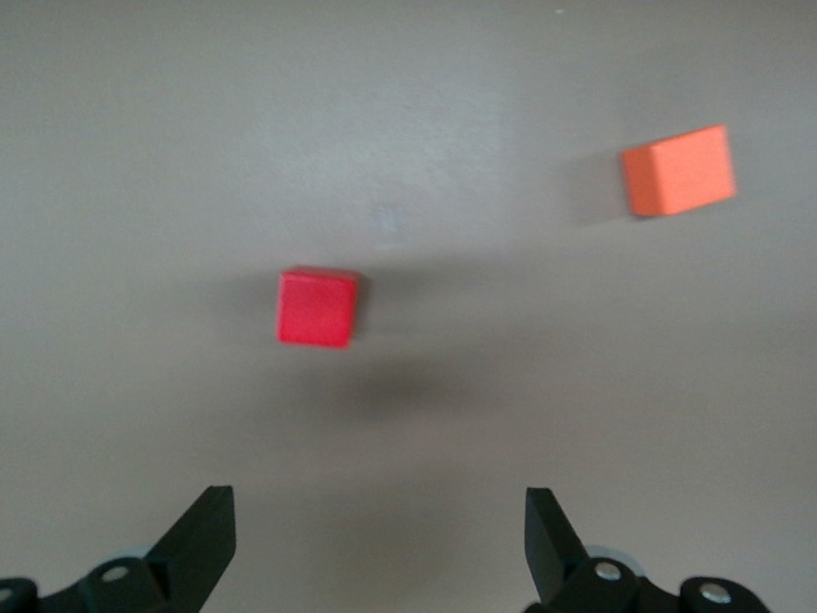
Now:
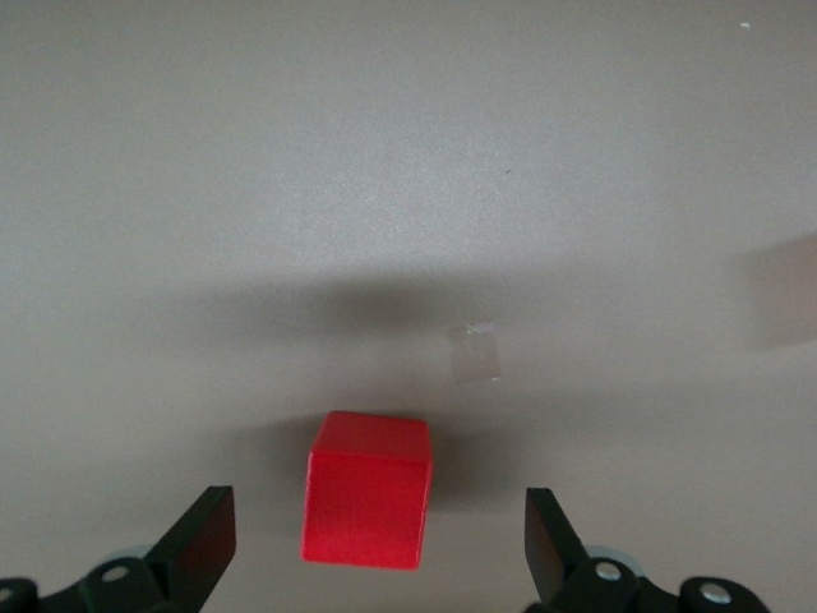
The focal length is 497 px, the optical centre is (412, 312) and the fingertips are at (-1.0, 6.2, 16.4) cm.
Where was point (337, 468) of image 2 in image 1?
[297, 283]
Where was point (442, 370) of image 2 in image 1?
[367, 239]
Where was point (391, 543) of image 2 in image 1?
[331, 329]
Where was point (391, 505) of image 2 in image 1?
[331, 305]
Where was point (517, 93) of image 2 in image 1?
[412, 55]
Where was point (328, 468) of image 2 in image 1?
[292, 283]
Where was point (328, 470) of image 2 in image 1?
[292, 285]
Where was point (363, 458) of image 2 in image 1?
[313, 278]
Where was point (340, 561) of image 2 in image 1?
[301, 341]
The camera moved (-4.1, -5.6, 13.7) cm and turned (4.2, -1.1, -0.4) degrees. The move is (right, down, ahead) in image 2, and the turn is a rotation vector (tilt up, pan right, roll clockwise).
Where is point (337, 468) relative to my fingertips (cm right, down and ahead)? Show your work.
Match in image 1: (297, 283)
Lens distortion: small
Without the rotation = (297, 283) rotated by (-4.2, 1.1, 0.4) degrees = (307, 319)
Parallax in y = 319 - 468 = -149 px
Pixels from centre = 319 - 312 = 7 px
Depth = (focal length · move down - pixels from centre · move ahead) / parallax = (497 · (-5.6) - 7 · 13.7) / (-149) = (-2783.2 - 95.9) / (-149) = -2879.1 / (-149) = 19.3 cm
Right of the camera = (x - centre x) · depth / focal length = (337 - 412) · 19.3 / 497 = -2.9 cm
Down from the camera = (y - centre y) · depth / focal length = (468 - 312) · 19.3 / 497 = 6.1 cm
Offset = (right, down, depth) - fingertips = (-2.9, 6.1, 19.3) - (-1.0, 6.2, 16.4) = (-1.9, -0.1, 2.9) cm
Between the fingers? no
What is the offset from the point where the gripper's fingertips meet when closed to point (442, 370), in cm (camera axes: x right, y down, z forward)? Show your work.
Match in image 1: (367, 239)
Lens distortion: small
Without the rotation = (367, 239) rotated by (-4.2, 1.1, 0.4) degrees = (377, 276)
Parallax in y = 276 - 370 = -94 px
Pixels from centre = 276 - 312 = -36 px
Depth = (focal length · move down - pixels from centre · move ahead) / parallax = (497 · (-5.6) - (-36) · 13.7) / (-94) = (-2783.2 - (-493.2)) / (-94) = -2290 / (-94) = 24.4 cm
Right of the camera = (x - centre x) · depth / focal length = (442 - 412) · 24.4 / 497 = 1.5 cm
Down from the camera = (y - centre y) · depth / focal length = (370 - 312) · 24.4 / 497 = 2.8 cm
Offset = (right, down, depth) - fingertips = (1.5, 2.8, 24.4) - (-1.0, 6.2, 16.4) = (2.5, -3.4, 8.0) cm
Between the fingers? no
